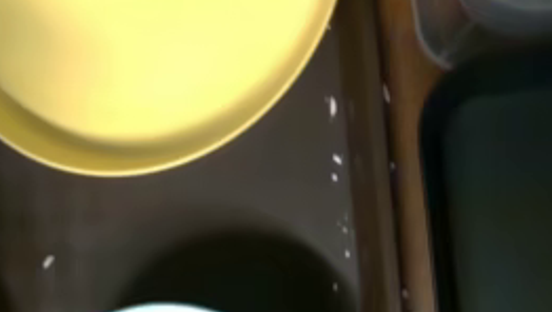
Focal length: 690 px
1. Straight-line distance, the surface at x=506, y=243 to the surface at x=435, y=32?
82 millimetres
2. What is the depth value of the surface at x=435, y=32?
278 millimetres
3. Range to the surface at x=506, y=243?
272 millimetres
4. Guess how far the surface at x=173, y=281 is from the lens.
289 millimetres
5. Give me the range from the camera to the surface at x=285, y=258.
282 millimetres
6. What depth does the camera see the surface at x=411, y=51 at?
278 millimetres
